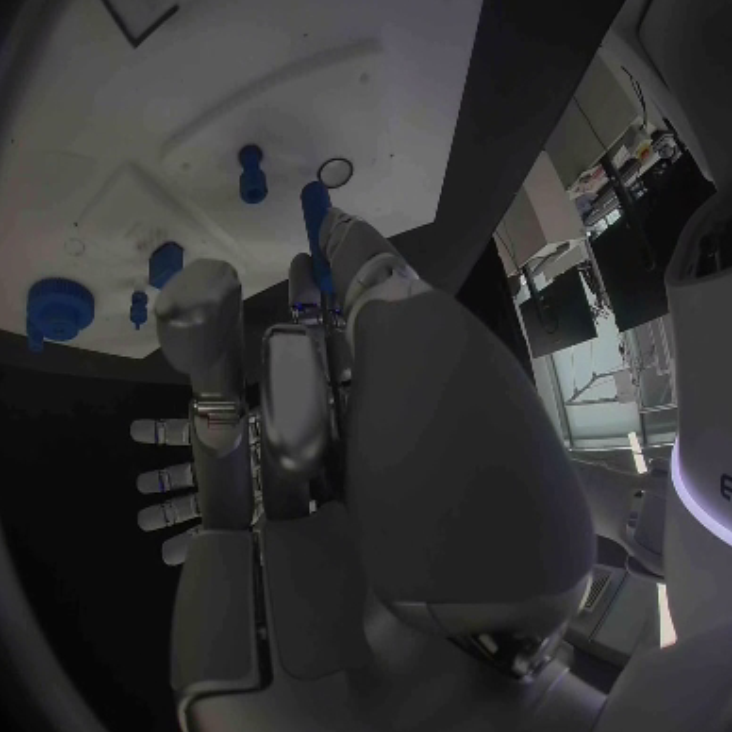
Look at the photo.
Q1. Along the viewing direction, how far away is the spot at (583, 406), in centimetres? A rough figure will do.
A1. approx. 239cm

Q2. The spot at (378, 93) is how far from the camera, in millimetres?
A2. approx. 96mm

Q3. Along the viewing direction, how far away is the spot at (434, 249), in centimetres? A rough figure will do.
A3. approx. 30cm

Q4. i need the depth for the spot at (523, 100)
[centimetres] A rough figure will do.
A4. approx. 11cm

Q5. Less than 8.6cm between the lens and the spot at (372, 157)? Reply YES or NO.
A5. NO

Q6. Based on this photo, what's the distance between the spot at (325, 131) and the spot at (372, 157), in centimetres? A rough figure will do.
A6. approx. 4cm

